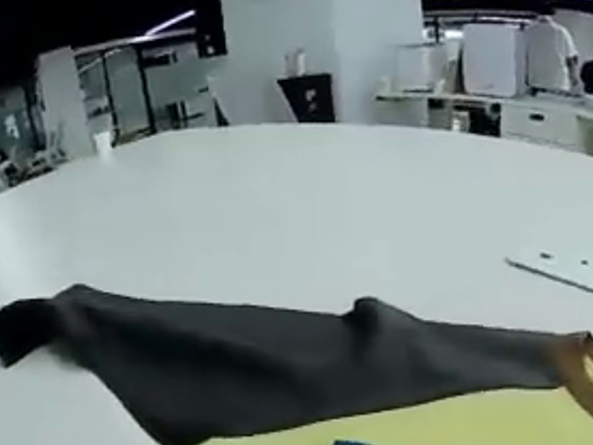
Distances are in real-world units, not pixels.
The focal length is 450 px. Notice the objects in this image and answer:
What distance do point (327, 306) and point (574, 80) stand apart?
4.435 meters

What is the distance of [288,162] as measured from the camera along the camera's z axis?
0.780 meters

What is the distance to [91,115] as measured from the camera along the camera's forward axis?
5.779 metres

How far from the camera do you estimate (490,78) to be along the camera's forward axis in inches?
82.57

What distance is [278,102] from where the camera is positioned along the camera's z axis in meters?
1.984

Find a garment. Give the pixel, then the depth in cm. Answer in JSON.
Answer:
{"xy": [301, 357], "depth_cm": 23.9}

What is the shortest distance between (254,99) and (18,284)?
1.641m

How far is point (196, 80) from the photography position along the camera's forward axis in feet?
18.638

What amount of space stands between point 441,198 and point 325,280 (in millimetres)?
237

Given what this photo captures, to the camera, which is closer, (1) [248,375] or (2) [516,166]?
(1) [248,375]

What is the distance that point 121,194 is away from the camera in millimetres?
760

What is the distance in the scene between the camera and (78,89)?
563.0 centimetres

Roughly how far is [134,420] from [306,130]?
3.395 feet

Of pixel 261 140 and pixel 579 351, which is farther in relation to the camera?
pixel 261 140

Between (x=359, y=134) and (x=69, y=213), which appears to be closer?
(x=69, y=213)

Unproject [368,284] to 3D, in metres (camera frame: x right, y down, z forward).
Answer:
(0.052, 0.044, 0.321)

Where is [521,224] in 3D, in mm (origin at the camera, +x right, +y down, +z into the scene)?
(222, -9, 417)

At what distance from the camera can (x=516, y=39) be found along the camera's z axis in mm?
1981
